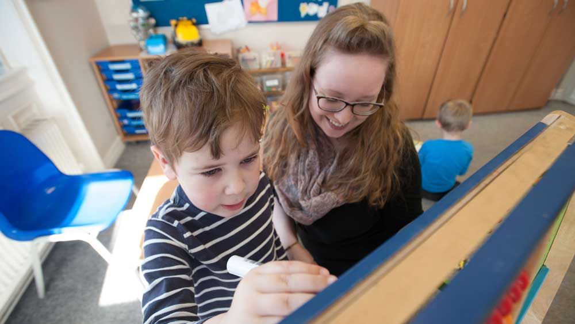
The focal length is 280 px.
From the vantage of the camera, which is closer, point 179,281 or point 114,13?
point 179,281

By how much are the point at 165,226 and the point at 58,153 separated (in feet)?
5.60

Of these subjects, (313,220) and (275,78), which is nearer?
(313,220)

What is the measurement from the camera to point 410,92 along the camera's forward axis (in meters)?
2.91

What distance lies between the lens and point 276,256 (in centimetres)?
82

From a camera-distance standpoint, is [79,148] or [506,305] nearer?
[506,305]

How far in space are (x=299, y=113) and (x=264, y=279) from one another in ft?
2.08

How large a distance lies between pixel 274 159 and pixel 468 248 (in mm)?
755

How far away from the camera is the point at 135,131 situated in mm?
2623

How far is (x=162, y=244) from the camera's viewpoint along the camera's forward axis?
535 mm

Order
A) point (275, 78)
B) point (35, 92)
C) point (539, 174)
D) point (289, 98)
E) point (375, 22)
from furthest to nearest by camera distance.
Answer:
1. point (275, 78)
2. point (35, 92)
3. point (289, 98)
4. point (375, 22)
5. point (539, 174)

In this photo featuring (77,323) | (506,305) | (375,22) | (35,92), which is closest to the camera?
(506,305)

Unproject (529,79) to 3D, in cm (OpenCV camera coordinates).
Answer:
(269, -92, 308)

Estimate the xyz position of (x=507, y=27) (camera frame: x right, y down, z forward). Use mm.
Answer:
(2120, -1297, 2668)

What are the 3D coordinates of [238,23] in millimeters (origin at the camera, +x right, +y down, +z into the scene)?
(-479, -1346, 2699)

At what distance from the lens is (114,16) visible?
252cm

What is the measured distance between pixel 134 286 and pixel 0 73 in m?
1.52

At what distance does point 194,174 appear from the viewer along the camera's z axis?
51 cm

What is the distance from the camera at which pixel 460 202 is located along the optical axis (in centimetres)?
25

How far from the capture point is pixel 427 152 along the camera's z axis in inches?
73.7

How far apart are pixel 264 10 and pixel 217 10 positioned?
0.44m

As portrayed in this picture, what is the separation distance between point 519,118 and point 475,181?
3849 millimetres

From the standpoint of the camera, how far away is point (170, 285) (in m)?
0.50
